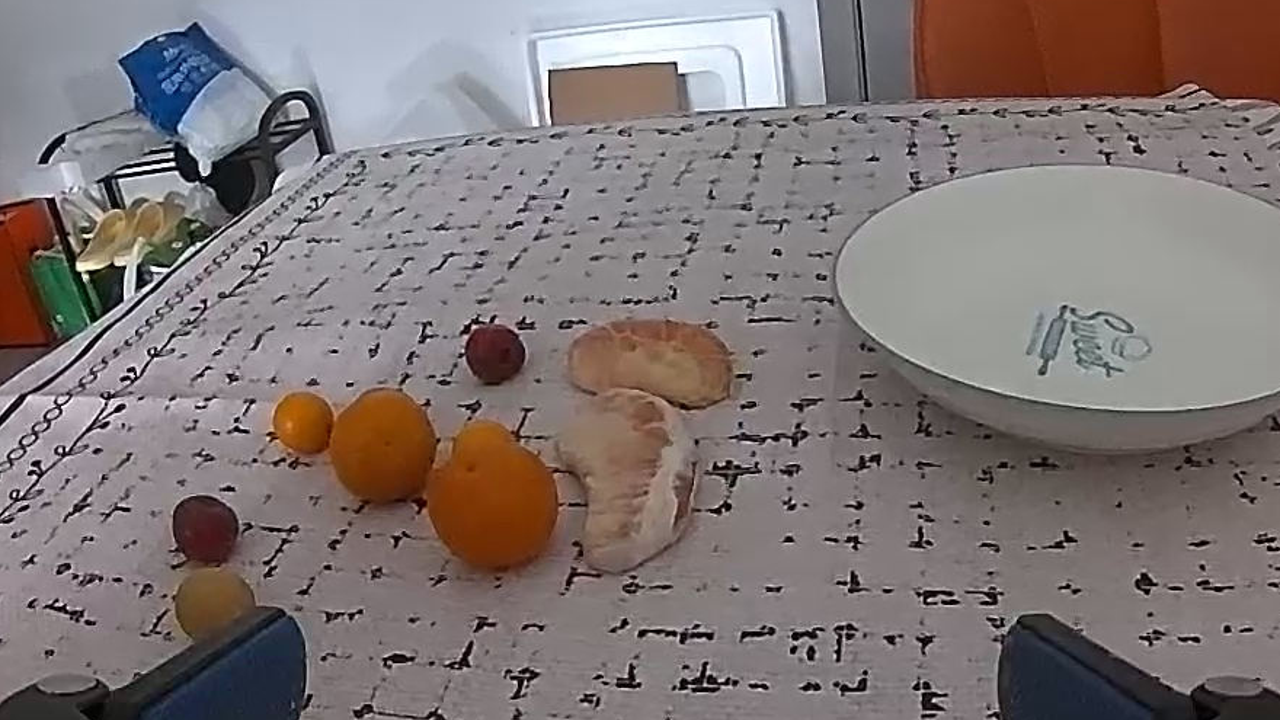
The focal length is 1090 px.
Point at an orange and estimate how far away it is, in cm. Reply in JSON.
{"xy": [384, 445], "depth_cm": 37.8}
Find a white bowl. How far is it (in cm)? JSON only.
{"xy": [1080, 309], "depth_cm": 42.8}
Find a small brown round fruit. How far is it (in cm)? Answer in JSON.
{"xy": [498, 354], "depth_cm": 44.9}
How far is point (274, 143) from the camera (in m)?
2.028
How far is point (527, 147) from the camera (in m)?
0.730
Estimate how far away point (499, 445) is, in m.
0.350
